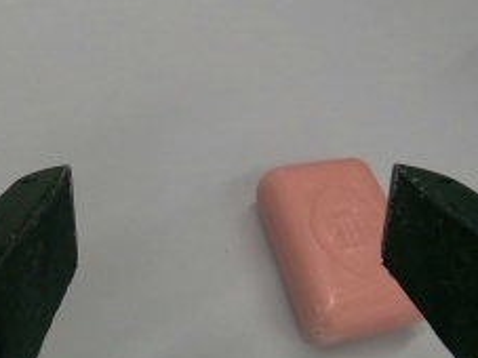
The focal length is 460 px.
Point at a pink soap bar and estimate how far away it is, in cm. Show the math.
Pixel: (321, 199)
Endpoints: (309, 163), (362, 336)
Size in the image = sqrt((362 - 309)^2 + (336 - 163)^2) = 181 px
Actual size ≈ 7.6 cm
Depth = focal length * actual size / size in the image = 460 * 7.6 / 181 = 19.3 cm
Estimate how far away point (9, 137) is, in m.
0.240
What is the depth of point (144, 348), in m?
0.183
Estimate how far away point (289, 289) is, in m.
0.191
